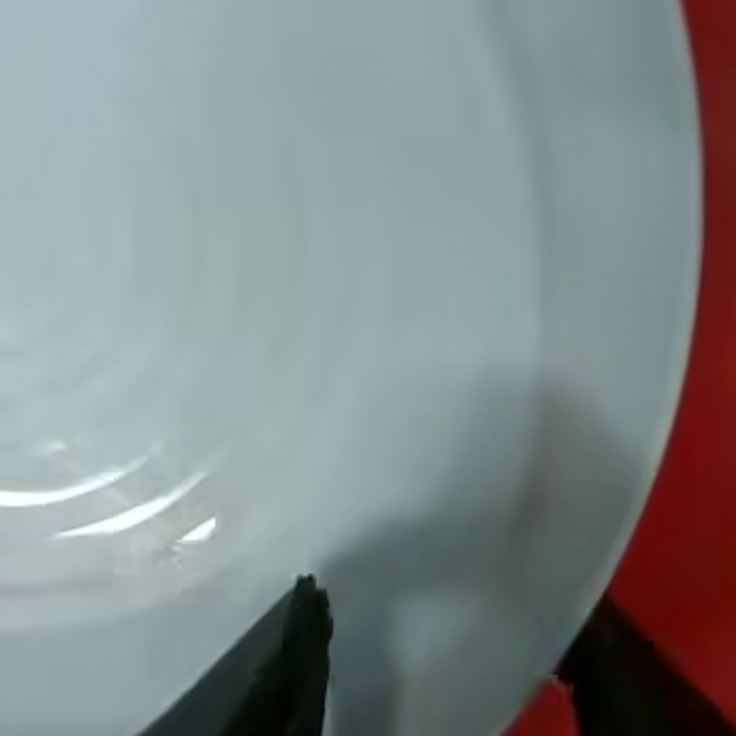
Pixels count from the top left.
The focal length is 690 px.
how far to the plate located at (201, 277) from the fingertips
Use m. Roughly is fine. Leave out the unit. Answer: 0.06
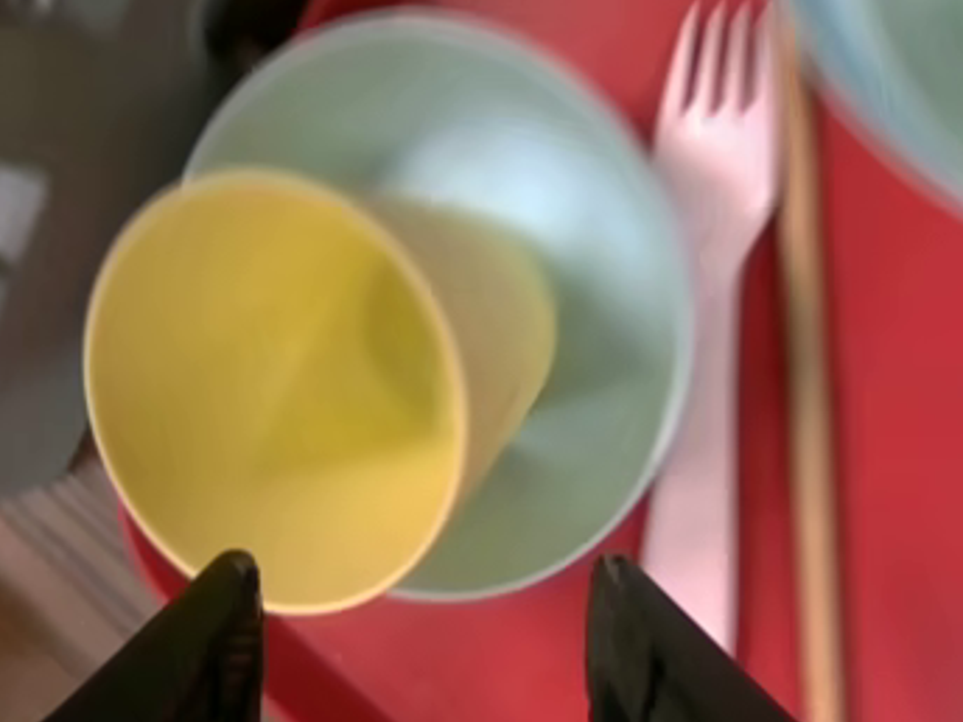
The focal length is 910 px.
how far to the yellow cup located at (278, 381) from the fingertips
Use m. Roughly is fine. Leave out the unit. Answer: 0.11
